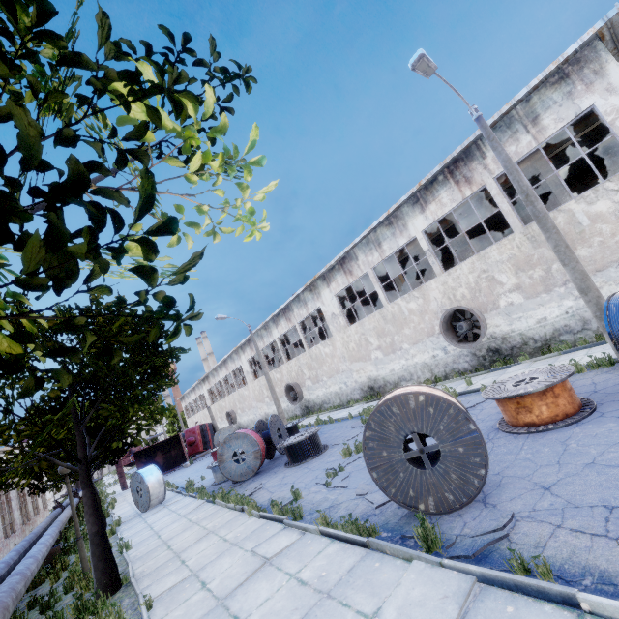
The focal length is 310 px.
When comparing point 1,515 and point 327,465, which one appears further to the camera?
point 1,515

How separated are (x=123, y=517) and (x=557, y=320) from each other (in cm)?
2383

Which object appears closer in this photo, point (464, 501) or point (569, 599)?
point (569, 599)

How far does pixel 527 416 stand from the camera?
705 centimetres

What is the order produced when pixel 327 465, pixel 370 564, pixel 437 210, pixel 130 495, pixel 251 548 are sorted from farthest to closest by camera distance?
pixel 130 495 > pixel 437 210 > pixel 327 465 > pixel 251 548 > pixel 370 564

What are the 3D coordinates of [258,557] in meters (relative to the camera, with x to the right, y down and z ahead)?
(-1.04, 5.07, 6.32)

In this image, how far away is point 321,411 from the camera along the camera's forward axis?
26.8 metres

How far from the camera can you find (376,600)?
4043mm

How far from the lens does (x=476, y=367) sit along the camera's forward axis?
1599 cm

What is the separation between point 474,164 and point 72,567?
22583 millimetres

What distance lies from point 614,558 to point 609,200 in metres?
12.8

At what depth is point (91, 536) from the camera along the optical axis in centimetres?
790

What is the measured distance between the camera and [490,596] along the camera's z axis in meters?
3.43

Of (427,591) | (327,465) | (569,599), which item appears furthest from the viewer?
(327,465)

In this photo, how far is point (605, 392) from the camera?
7383 mm

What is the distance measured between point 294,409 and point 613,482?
2782 centimetres

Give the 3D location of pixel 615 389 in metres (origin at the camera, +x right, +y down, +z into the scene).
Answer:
(7.24, 1.89, 7.32)

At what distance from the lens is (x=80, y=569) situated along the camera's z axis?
1088 cm

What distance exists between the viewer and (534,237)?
1312 centimetres

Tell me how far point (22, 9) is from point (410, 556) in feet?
25.0

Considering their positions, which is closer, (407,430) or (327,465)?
(407,430)

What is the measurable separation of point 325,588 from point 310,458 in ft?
26.5

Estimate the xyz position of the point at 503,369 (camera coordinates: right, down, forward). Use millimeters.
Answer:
(8933, 2785, 14258)
